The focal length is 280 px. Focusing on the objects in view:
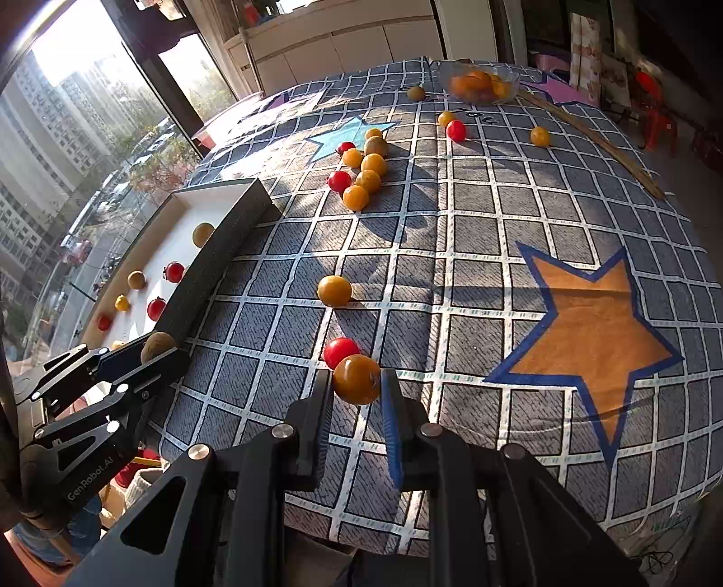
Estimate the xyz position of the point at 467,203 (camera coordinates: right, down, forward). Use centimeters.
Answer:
(9.0, -8.4, 19.8)

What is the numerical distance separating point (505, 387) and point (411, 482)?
94 millimetres

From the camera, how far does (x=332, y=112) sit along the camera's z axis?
1.187 ft

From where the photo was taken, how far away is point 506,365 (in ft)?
0.447

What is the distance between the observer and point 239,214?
0.778ft

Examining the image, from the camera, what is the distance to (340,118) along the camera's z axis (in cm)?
35.0

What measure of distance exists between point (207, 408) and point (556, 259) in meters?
0.272

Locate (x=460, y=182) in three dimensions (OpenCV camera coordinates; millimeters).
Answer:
(92, -110, 212)

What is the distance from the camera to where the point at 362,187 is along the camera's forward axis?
0.737 feet

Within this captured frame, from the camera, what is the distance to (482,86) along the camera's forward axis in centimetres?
25.4

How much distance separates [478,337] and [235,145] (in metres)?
0.508

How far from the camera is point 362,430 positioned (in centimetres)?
14.2

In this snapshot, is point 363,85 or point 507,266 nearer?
point 507,266

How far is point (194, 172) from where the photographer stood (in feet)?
1.393

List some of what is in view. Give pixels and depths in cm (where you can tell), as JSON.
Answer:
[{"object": "glossy orange cherry tomato", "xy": [356, 378], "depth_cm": 11.3}, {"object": "loose red cherry tomato", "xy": [340, 351]}]

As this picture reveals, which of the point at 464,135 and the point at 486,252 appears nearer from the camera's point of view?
the point at 486,252

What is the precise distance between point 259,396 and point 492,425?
0.467 ft

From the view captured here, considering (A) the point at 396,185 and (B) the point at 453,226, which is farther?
(A) the point at 396,185
